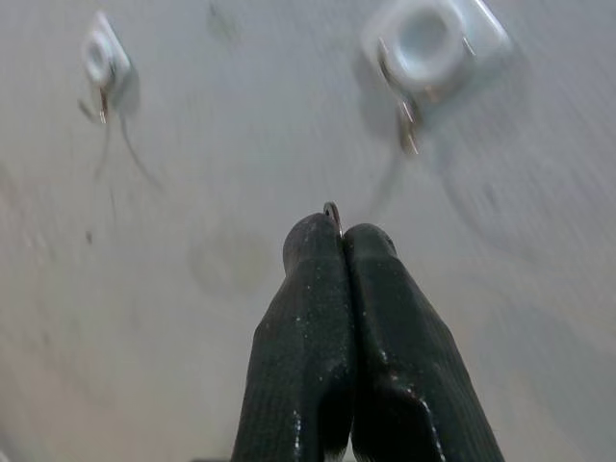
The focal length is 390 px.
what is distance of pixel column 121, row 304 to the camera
Maybe 32.5 centimeters.
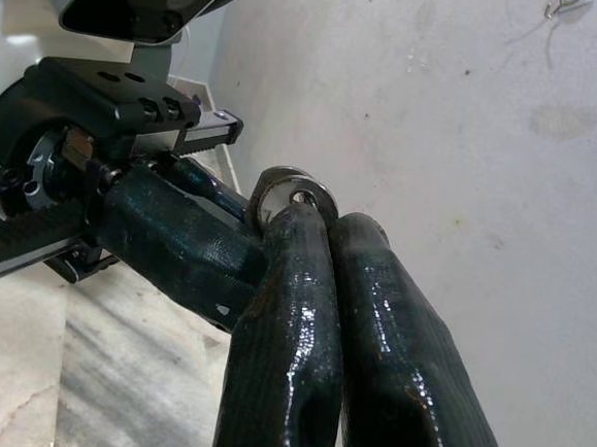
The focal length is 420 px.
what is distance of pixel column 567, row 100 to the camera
Maybe 48.6 centimeters.
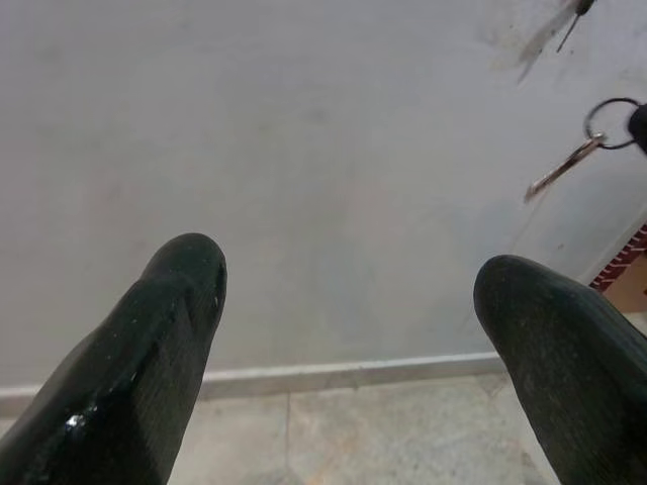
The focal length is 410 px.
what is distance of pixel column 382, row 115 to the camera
Maybe 57.8 centimeters.
